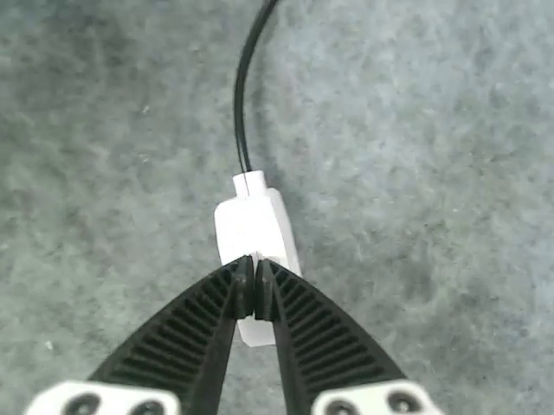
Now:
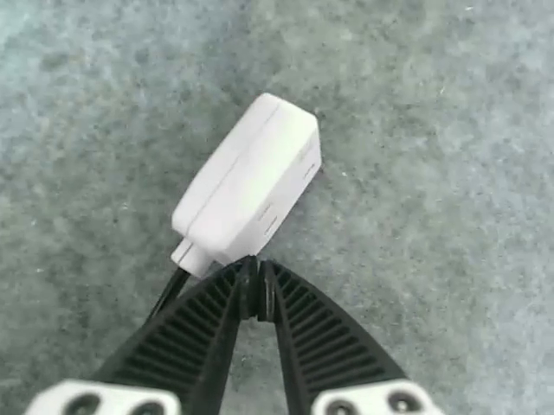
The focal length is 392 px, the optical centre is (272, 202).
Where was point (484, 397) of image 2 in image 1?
[398, 150]
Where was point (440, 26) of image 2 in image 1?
out of view
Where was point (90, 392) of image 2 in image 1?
on the gripper
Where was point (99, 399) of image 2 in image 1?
on the gripper
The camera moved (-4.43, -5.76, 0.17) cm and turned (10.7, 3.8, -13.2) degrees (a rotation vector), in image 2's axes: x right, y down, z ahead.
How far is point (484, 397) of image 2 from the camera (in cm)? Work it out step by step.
In image 1: (398, 150)
Lens distortion: small
Without the rotation = (398, 150) rotated by (-10.7, -3.8, 13.2) degrees = (370, 250)
Shift in y = 250 − 397 = -147 px
Pixels from centre = 250 − 202 = 48 px
Depth = (focal length × move down − pixels from centre × move ahead) / shift = (392 × (-5.76) − 48 × 0.17) / (-147) = (-2257.92 − 8.16) / (-147) = -2266.08 / (-147) = 15.4 cm
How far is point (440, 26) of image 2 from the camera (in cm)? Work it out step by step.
In image 1: out of view, so can't triangulate
Estimated depth ≈ 15.9 cm
